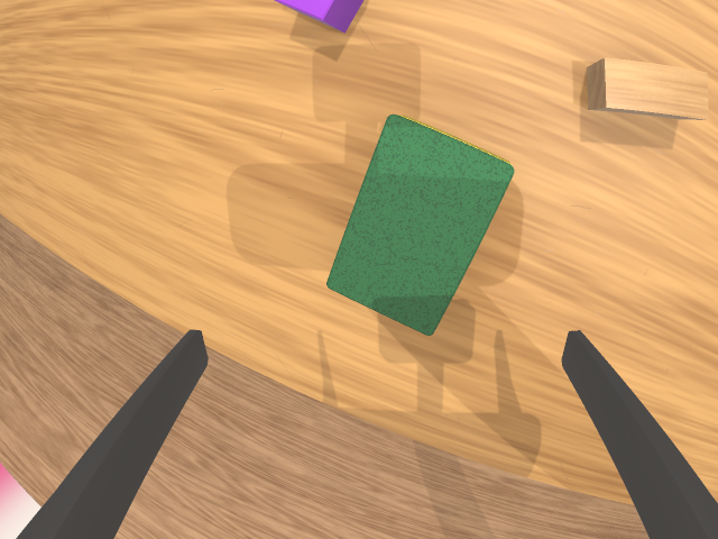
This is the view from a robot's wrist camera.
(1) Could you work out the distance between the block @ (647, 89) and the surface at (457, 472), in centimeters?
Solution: 57.7 centimeters
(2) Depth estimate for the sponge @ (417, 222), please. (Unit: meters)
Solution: 0.175 meters
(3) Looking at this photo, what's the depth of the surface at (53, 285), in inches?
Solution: 25.7 inches
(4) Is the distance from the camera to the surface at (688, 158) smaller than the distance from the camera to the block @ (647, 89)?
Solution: no
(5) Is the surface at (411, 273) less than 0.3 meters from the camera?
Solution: yes
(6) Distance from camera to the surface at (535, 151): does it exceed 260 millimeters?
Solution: no
